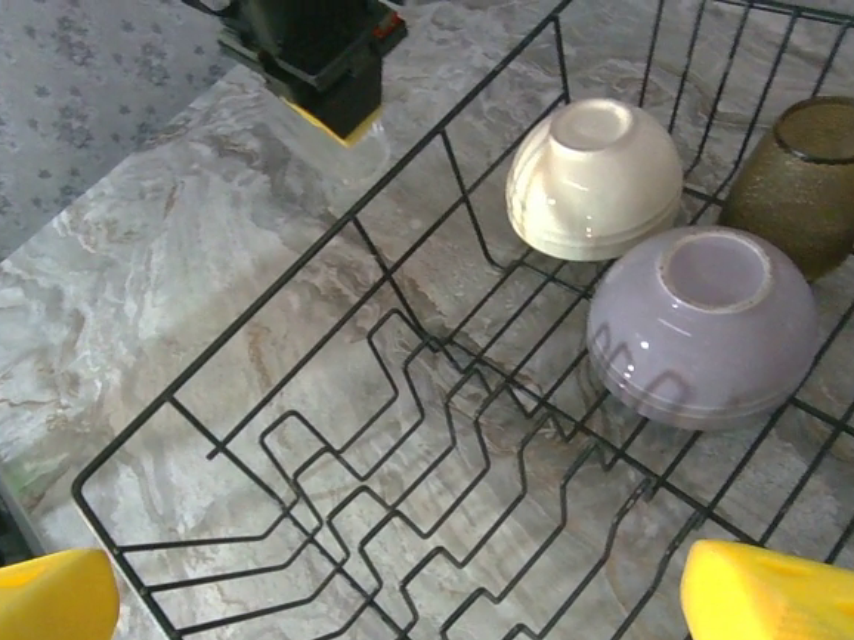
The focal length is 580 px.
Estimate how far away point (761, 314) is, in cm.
26.5
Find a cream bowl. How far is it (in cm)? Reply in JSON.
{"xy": [596, 176], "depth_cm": 34.1}
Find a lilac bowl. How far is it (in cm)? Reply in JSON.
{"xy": [705, 324], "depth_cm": 26.8}
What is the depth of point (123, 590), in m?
0.376
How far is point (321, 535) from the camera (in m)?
0.360
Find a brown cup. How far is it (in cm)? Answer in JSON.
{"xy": [797, 195], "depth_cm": 29.2}
